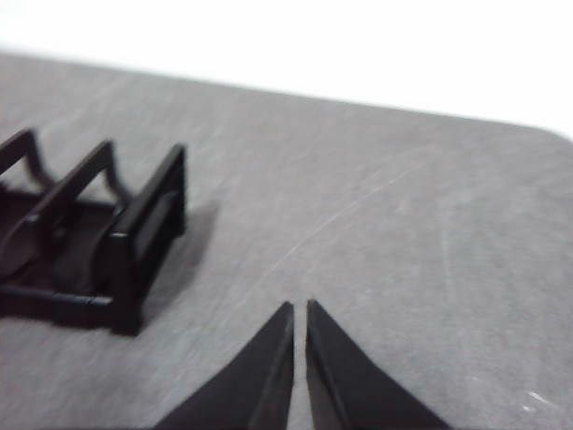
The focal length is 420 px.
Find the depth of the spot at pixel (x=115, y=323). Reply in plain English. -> The camera is separated from the spot at pixel (x=115, y=323) by 26 centimeters.
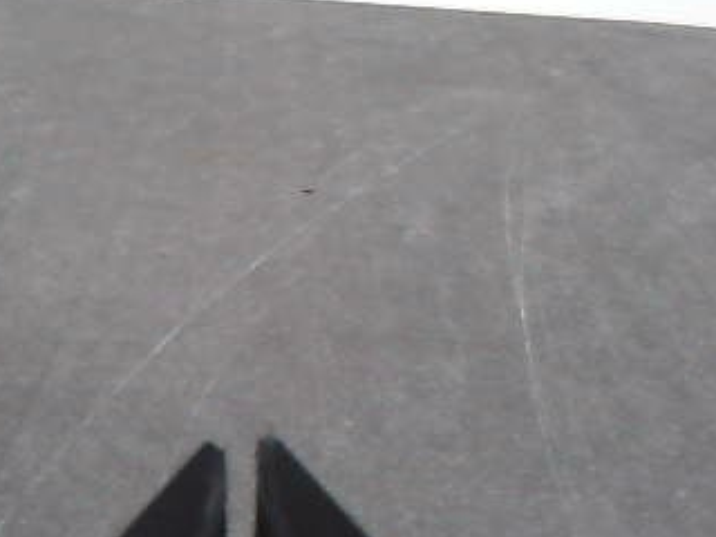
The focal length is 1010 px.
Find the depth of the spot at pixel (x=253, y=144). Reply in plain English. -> The camera is separated from the spot at pixel (x=253, y=144) by 50 centimeters.
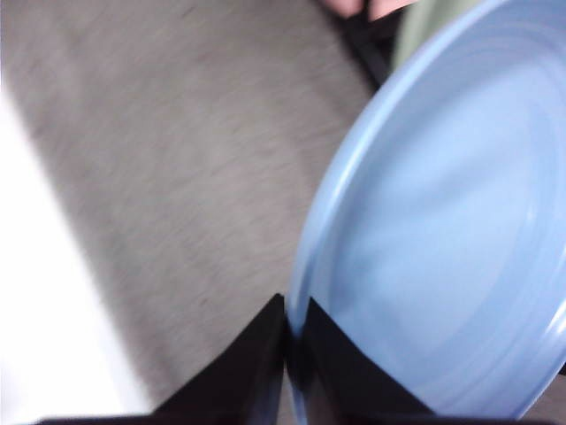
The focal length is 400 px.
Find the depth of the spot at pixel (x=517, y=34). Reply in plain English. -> The camera is separated from the spot at pixel (x=517, y=34) by 15 centimeters.
